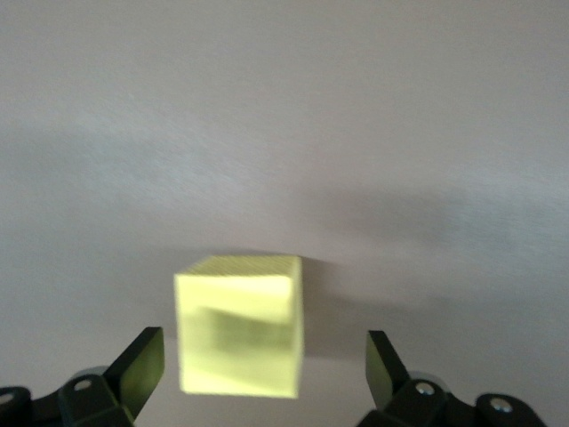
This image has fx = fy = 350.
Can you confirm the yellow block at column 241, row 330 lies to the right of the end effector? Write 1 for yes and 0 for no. 0
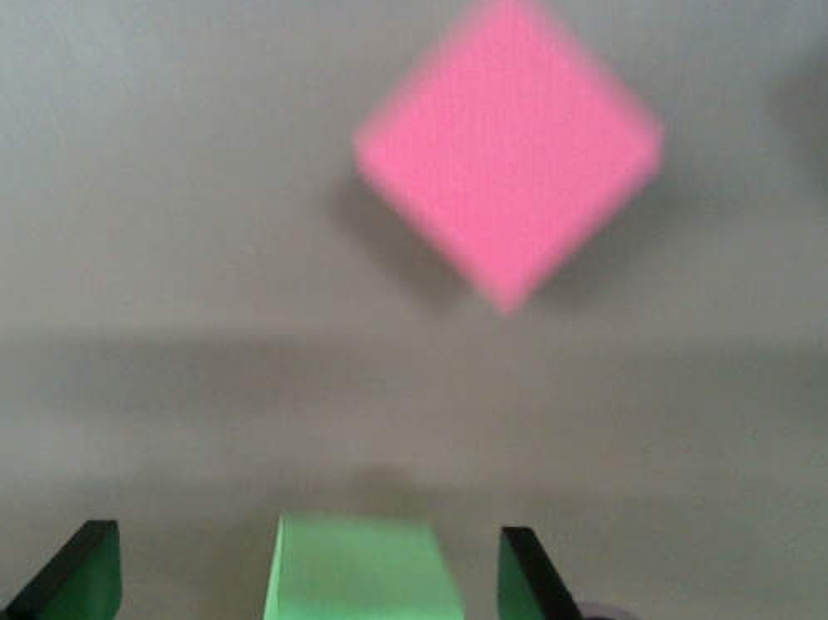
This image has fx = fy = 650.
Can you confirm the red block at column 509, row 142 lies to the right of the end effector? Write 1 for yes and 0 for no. 1
